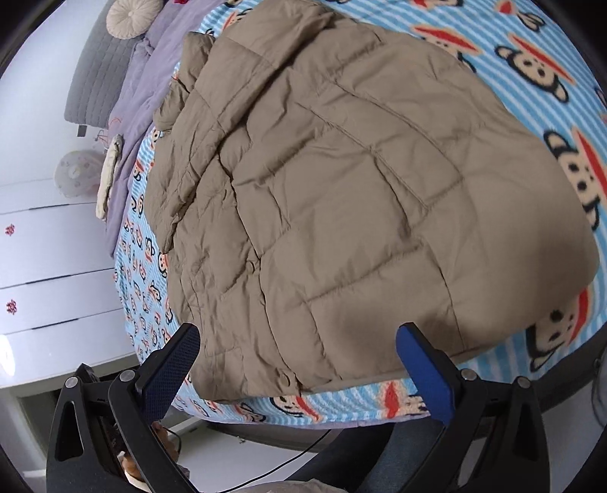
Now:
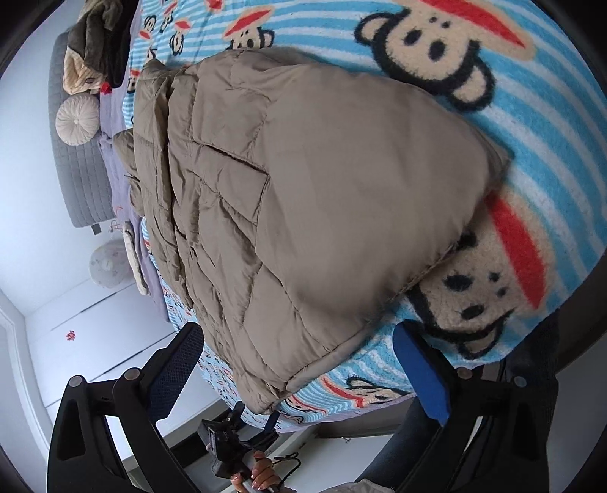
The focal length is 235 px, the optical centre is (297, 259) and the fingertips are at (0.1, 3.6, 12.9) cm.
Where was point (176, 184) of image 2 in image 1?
[264, 111]
